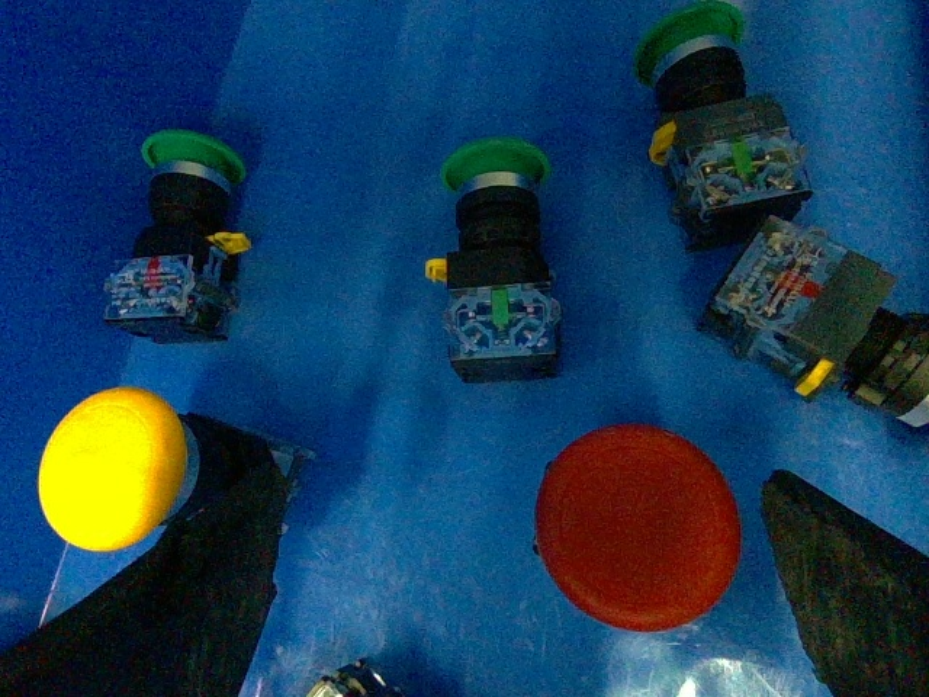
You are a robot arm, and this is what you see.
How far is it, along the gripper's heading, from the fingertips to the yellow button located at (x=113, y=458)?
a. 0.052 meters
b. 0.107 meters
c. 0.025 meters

c. 0.025 meters

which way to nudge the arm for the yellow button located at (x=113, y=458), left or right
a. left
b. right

a. left

